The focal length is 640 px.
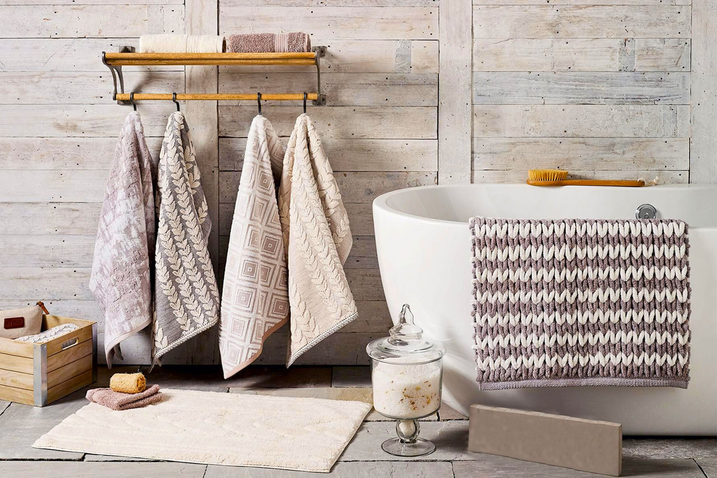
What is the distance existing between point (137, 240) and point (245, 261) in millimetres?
326

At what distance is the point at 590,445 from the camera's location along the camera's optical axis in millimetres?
1383

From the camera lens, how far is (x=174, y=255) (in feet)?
6.23

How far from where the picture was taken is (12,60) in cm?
202

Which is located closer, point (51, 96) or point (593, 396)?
point (593, 396)

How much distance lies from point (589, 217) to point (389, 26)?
0.86 meters

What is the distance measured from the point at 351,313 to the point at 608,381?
737mm

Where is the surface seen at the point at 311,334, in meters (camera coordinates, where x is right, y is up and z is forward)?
(-0.14, -0.28, 1.88)

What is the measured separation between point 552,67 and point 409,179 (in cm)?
58

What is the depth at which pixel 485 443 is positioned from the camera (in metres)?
1.48

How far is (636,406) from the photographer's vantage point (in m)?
1.49

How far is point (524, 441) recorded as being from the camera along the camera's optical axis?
1438mm

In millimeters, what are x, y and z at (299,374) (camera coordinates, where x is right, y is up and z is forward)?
(-188, -431, 2025)

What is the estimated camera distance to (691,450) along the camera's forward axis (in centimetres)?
148

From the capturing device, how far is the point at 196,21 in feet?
6.54

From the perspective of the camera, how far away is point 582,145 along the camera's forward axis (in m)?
2.05

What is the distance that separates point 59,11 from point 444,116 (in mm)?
1256

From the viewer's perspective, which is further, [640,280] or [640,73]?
[640,73]

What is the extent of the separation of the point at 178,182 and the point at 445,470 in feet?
3.65

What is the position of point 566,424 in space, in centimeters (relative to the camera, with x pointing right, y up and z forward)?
(45, -40, 139)
